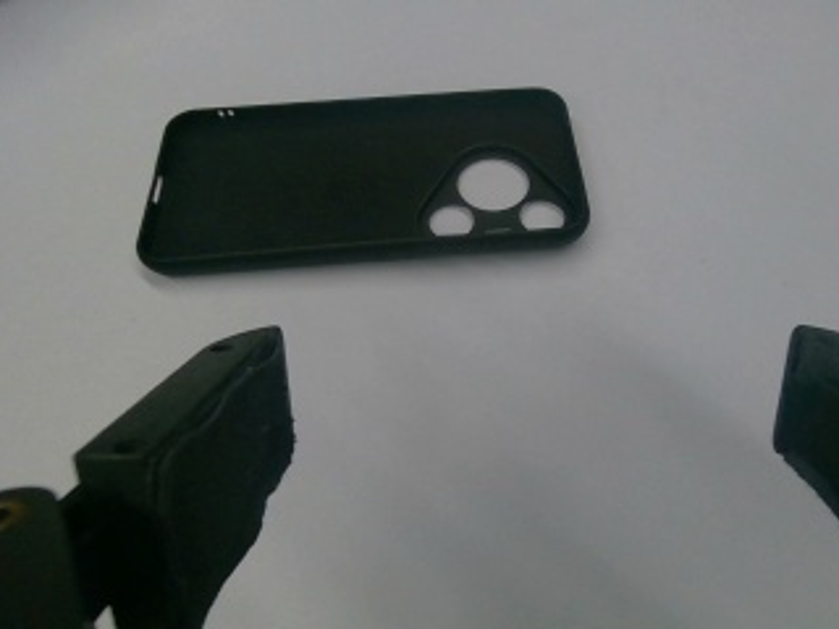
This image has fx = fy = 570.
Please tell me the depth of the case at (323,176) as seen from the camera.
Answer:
8.9 inches
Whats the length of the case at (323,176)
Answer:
6.7 inches
